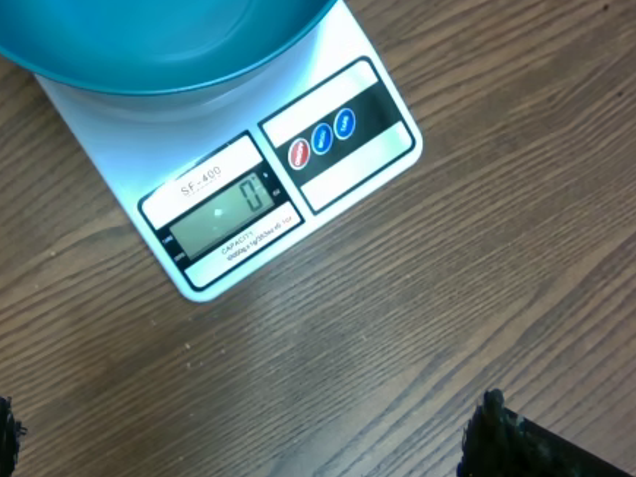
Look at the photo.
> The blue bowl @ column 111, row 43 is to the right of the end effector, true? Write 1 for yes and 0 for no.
0
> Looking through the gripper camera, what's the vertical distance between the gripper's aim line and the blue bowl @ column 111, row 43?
65 mm up
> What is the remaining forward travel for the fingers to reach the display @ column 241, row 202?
161 mm
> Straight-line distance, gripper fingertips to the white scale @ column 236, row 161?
168 mm
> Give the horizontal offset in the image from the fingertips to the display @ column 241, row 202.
3 mm to the left
